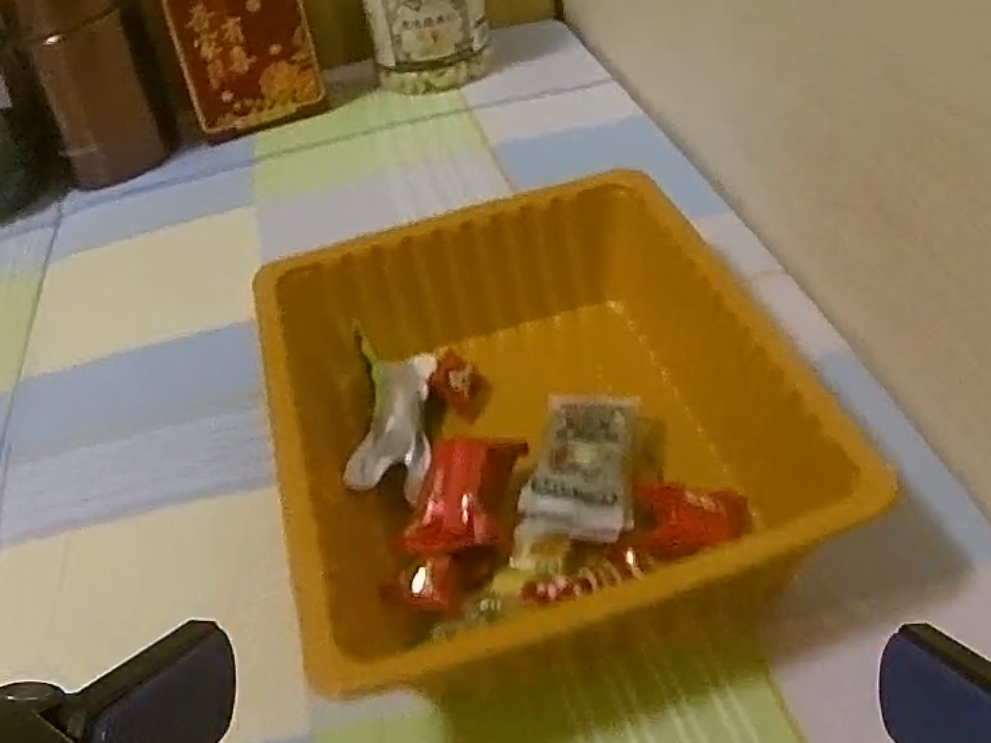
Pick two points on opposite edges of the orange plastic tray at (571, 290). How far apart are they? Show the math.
Actual span ≈ 21.5 cm
Edges: (280, 477), (812, 372)
Span in the image = √((812 - 280)² + (477 - 372)²) = 542 px
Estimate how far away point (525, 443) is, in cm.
44.5
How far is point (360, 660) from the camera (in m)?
0.330
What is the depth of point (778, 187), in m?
0.546
